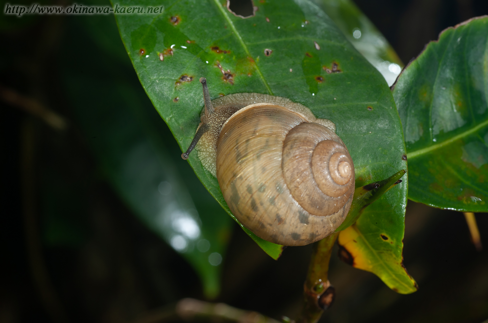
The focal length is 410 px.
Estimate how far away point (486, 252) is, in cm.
11.2
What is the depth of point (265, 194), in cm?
6.5
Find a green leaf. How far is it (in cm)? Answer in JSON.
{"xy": [140, 148], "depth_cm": 10.3}
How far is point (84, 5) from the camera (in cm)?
10.2
